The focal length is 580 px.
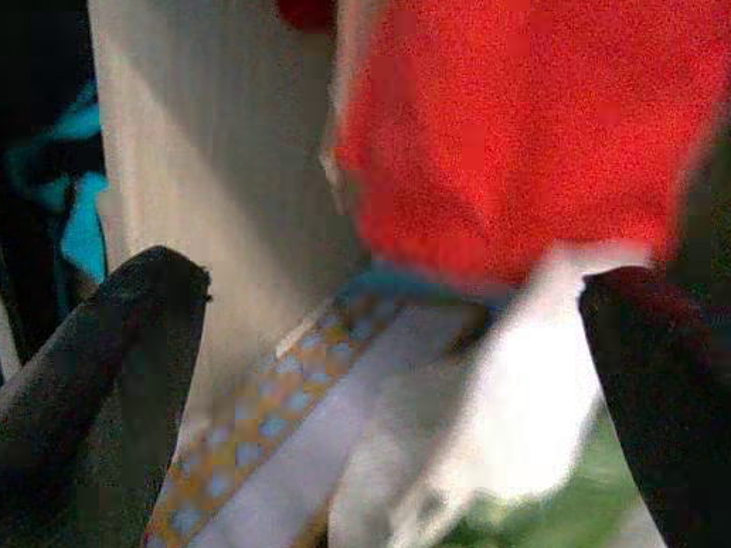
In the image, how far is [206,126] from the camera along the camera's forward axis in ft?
1.505

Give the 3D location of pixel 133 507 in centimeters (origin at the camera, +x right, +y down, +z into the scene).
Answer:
(-2.9, 3.0, 7.3)

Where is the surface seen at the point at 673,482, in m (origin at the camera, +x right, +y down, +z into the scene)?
(0.040, 0.027, 0.077)

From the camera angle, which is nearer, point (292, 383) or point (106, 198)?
point (106, 198)

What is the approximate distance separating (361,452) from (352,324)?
194mm

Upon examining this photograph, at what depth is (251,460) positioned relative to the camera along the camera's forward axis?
57.2 cm

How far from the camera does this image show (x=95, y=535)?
0.209 ft

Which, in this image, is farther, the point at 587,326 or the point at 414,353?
the point at 414,353

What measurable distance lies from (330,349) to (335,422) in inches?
4.29

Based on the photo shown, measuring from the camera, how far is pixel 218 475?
0.572 m

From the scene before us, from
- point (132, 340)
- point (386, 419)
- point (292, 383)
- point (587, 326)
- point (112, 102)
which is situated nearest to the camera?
point (132, 340)

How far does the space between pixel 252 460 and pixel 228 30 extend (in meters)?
0.396

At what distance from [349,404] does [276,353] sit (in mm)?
145

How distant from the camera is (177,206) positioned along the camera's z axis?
486 millimetres

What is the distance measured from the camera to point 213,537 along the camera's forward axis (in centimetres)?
51.6

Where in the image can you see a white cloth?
[506,401]

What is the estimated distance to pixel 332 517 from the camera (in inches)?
18.56

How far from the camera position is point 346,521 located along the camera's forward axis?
460mm

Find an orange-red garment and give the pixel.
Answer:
(533, 92)
